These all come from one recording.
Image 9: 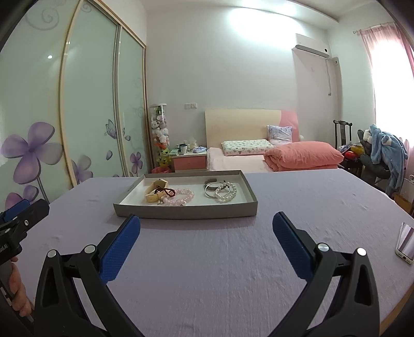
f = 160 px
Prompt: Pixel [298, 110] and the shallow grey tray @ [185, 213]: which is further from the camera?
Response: Pixel [298, 110]

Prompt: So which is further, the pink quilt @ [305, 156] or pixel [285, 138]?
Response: Pixel [285, 138]

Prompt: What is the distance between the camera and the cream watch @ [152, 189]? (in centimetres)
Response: 44 centimeters

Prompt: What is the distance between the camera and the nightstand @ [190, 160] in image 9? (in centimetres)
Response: 211 centimeters

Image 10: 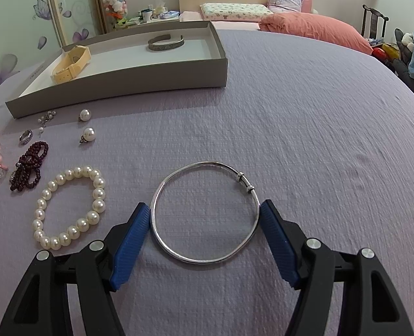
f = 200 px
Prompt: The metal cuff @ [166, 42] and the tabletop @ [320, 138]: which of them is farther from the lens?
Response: The metal cuff

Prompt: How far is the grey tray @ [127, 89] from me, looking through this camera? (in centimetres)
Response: 20 centimeters

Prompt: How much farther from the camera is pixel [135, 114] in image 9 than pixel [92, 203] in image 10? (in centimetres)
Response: 176 centimeters

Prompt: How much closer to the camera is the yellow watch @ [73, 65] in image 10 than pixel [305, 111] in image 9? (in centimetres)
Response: 199 centimeters

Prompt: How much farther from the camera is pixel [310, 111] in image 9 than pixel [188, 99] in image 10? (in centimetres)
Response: 202 centimeters

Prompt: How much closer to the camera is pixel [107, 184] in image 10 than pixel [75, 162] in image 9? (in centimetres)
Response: 72 centimeters

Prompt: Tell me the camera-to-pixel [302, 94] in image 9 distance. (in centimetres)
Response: 214 centimeters

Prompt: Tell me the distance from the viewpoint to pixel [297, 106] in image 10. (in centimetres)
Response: 19 centimeters

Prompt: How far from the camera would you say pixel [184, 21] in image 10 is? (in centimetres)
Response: 30 centimeters

